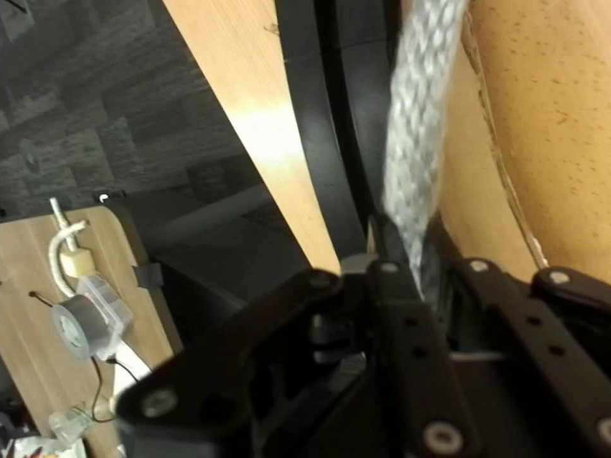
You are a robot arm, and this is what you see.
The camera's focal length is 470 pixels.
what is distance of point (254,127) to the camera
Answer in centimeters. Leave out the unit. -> 38.7
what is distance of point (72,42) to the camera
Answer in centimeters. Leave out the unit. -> 218.0
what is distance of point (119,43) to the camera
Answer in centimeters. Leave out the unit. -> 196.3
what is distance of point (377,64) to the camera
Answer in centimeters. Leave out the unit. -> 22.4
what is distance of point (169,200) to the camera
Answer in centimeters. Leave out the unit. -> 195.7
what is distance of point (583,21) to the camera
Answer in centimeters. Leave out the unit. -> 22.6
